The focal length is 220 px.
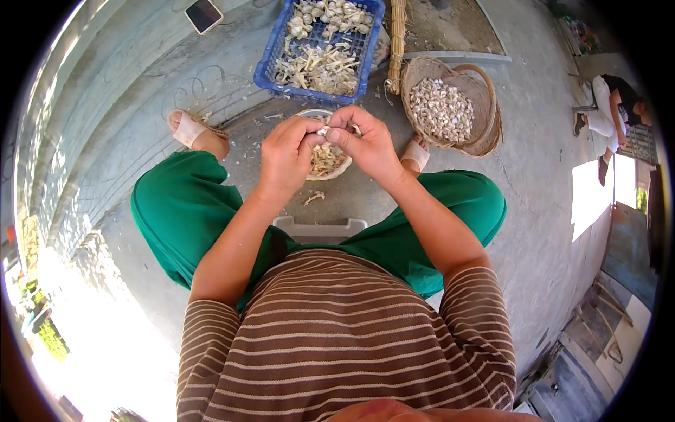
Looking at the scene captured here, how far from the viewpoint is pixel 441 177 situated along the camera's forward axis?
407 mm

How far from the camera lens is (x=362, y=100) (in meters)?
0.708

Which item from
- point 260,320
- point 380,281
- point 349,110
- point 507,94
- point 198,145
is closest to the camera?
point 260,320

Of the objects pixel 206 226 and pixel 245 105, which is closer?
pixel 206 226

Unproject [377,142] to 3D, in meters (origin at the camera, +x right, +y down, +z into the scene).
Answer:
(0.056, -0.098, 0.258)

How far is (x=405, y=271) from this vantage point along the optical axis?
0.418m

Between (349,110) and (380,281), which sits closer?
(349,110)

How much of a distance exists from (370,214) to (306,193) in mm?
258

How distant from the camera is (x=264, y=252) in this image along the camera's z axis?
431mm

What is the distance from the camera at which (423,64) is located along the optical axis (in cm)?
56.7

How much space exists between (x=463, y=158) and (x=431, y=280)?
0.657 meters

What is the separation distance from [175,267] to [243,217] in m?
0.166

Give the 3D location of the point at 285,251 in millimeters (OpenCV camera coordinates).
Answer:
(-95, 62, 425)

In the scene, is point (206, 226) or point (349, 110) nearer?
point (349, 110)

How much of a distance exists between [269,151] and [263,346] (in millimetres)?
219

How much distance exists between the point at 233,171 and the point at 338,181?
0.411m

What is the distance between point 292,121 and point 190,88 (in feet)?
1.987

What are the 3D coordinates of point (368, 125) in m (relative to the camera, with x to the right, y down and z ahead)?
(0.044, -0.119, 0.254)

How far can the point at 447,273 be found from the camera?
0.329 metres

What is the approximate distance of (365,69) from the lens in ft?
1.447

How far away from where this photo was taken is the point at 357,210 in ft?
2.748

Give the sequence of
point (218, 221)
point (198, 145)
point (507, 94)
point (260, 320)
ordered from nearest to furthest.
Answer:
point (260, 320) < point (218, 221) < point (198, 145) < point (507, 94)

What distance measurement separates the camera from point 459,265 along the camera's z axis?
306mm
